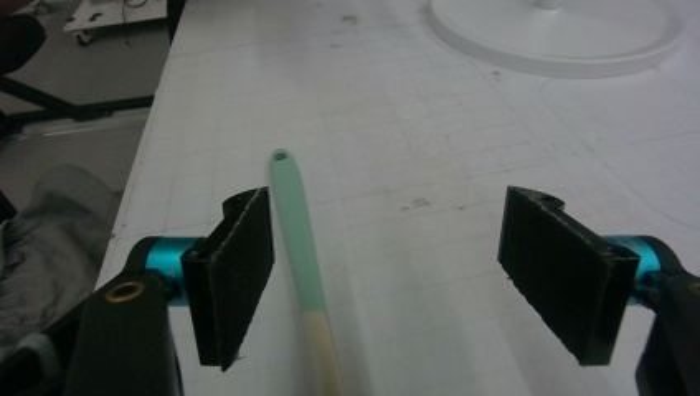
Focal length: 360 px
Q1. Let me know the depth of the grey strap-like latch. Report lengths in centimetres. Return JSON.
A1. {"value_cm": null}

